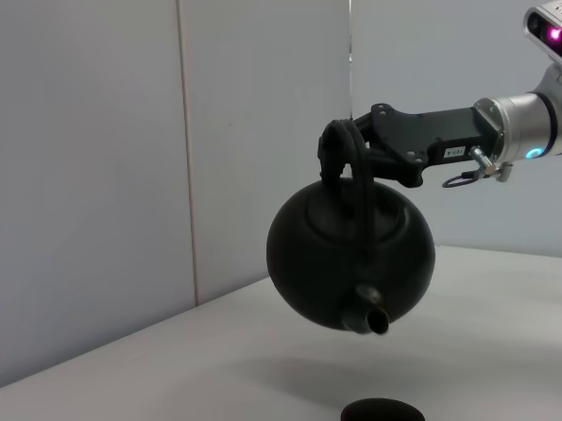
the pale panelled wall near (112, 170) depth: 22in
the teacup near (382, 419) ↔ the pale panelled wall near (112, 170) distance: 14in
3D distance between the teapot near (349, 264) and pixel (33, 138): 12in
depth of the teacup near (382, 419): 15in
nearer item, the teapot near (349, 264) vs pixel (517, 75): the teapot near (349, 264)
closest to lens, pixel (519, 240) or pixel (131, 349): pixel (131, 349)
deeper object, pixel (255, 309) vs pixel (33, 138): pixel (255, 309)
distance camera to pixel (264, 20): 29in
